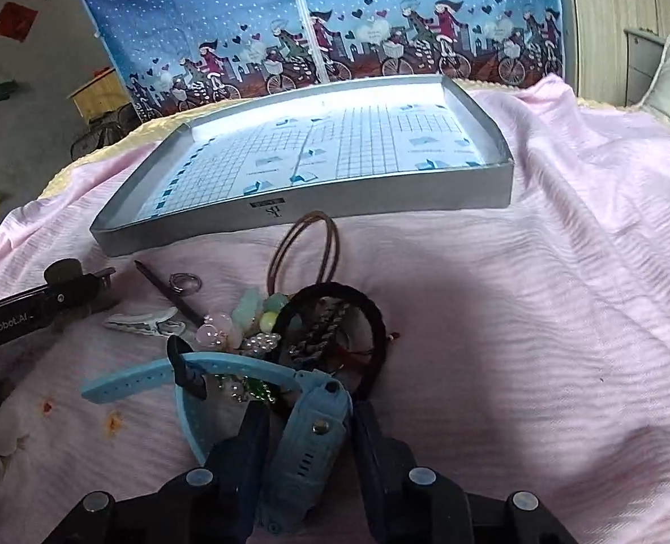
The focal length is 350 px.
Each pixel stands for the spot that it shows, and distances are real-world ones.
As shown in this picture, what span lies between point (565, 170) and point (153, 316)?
284 mm

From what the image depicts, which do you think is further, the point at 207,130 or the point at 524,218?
the point at 207,130

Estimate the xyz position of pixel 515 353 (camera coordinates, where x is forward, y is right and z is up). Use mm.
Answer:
(131, 78, -32)

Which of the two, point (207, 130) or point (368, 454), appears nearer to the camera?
point (368, 454)

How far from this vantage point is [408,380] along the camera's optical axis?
132mm

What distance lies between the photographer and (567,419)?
103mm

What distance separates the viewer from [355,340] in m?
0.152

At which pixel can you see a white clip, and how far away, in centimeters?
[142, 320], 16.4 centimeters

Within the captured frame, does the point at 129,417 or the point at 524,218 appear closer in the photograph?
the point at 129,417

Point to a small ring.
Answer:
(185, 283)

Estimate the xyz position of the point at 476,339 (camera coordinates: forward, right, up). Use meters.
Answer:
(0.141, 0.062, -0.027)

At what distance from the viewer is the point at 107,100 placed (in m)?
1.234

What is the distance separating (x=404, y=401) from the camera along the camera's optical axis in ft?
0.411

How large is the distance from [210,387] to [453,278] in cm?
12.6

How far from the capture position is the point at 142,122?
3.821 feet

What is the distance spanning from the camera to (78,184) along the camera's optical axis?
0.356 metres

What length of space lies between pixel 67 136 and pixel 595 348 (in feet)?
9.088

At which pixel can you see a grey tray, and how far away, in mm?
(312, 202), 224 mm

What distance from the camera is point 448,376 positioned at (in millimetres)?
130

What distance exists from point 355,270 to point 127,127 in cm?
144.9

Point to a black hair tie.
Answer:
(375, 324)

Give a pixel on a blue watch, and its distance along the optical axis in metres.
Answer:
[308, 438], 0.091 metres
